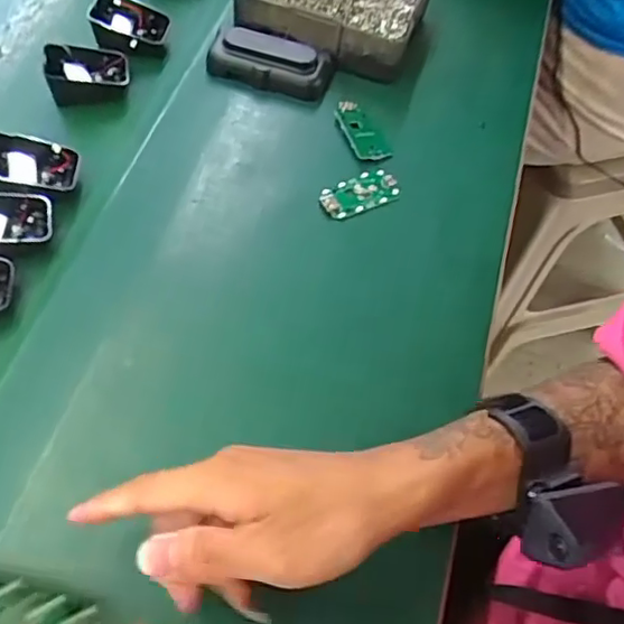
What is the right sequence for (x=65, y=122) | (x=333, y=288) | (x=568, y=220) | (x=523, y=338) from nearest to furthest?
(x=333, y=288)
(x=65, y=122)
(x=568, y=220)
(x=523, y=338)

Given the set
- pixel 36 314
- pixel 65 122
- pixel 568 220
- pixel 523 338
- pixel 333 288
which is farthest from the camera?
pixel 523 338

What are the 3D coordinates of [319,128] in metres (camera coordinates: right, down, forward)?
(0.006, -0.157, 0.545)

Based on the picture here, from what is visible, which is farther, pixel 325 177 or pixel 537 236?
pixel 537 236

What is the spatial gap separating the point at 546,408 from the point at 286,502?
0.544 ft

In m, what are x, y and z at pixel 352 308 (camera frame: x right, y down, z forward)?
(0.029, -0.003, 0.484)

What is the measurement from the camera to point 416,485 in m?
0.309

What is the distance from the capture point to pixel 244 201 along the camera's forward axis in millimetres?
495

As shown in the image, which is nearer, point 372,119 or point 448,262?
point 448,262

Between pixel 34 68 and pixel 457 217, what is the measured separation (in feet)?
1.311

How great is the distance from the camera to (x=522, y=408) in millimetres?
370

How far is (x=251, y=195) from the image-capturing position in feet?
1.634

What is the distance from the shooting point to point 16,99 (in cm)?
54.9

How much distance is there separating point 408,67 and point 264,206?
7.86 inches

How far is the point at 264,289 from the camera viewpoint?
0.475 metres

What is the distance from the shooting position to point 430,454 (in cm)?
33.1

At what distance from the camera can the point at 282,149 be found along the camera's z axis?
524 millimetres

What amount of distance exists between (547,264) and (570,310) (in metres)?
0.204

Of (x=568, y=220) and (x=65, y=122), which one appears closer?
(x=65, y=122)

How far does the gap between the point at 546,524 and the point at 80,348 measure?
0.296m

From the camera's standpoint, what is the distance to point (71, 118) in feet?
1.761

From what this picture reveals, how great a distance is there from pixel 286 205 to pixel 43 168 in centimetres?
19.9

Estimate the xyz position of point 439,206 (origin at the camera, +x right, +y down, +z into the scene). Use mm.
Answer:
(99, -83, 511)
